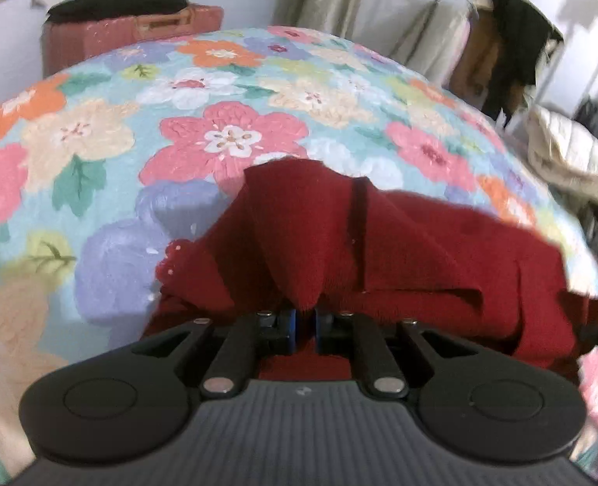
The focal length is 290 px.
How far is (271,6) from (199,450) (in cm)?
157.1

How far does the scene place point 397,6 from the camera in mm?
1061

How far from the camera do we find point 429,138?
0.42m

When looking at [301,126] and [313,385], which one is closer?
[313,385]

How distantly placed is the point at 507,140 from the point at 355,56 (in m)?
0.51

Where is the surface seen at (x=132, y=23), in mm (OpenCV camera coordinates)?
(-337, -435, 380)

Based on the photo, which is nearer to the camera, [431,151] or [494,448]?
[494,448]

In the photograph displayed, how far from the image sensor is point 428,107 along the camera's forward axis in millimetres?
555

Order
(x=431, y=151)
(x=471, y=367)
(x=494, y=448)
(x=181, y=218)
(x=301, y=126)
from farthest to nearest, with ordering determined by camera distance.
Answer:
(x=431, y=151)
(x=301, y=126)
(x=181, y=218)
(x=471, y=367)
(x=494, y=448)

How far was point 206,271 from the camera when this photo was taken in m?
0.14

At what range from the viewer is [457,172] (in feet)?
1.21

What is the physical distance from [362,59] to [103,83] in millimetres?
627

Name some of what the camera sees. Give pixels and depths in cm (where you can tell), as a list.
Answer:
- dark red knit garment (376, 242)
- flowered bedspread (221, 121): 28.1 cm
- reddish suitcase (132, 32): 39.5 cm

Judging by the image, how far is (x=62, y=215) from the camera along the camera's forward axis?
16.9 centimetres

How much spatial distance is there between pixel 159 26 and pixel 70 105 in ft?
1.19

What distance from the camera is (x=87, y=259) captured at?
6.22 inches

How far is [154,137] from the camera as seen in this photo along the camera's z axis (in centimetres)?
24.4

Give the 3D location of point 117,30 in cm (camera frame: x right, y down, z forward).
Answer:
(-35.4, -40.6, 36.1)
